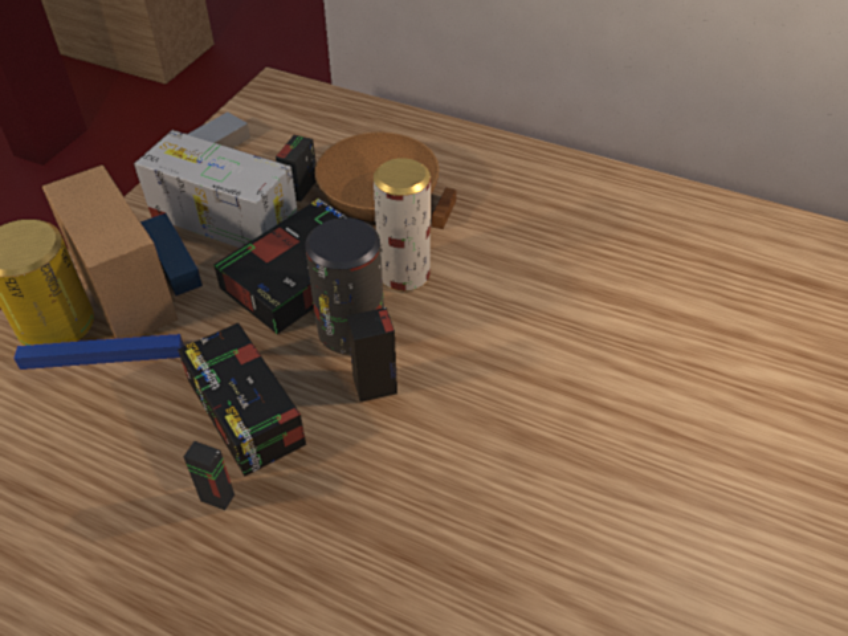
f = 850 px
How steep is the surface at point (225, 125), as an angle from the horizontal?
About 1 deg
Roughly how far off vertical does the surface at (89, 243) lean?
About 90 deg
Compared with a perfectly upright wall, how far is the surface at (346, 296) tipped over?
About 0 deg
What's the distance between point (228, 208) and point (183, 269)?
About 78 millimetres
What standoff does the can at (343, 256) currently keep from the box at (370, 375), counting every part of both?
About 25 millimetres
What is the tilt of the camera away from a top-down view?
About 42 deg
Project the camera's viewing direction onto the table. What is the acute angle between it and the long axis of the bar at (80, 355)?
About 85 deg
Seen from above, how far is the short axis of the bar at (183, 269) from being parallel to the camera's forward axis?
About 60 deg
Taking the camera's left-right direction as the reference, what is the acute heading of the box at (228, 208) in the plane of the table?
About 25 deg
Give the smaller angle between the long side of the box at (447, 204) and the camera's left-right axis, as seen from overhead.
About 72 deg
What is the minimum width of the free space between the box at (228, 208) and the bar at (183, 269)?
About 7 millimetres
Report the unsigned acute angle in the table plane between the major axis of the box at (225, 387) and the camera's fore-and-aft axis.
About 33 deg
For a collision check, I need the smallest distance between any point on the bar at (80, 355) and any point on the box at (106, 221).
About 5 millimetres
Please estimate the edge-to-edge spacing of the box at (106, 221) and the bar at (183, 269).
About 10 millimetres
